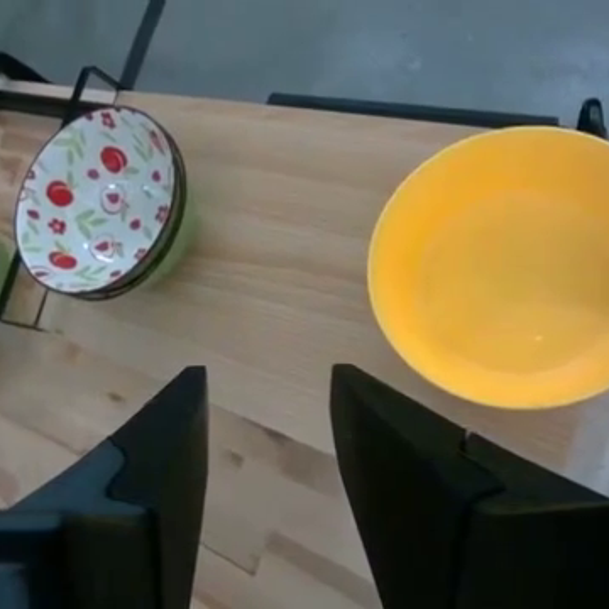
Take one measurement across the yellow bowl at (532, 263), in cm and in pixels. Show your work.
Actual size: about 11.8 cm
Edge pixels: (531, 127), (531, 408)
Size in pixels = 408 - 127 = 281 px
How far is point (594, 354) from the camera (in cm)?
23.2
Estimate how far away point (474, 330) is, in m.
0.27
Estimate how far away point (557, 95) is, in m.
1.14
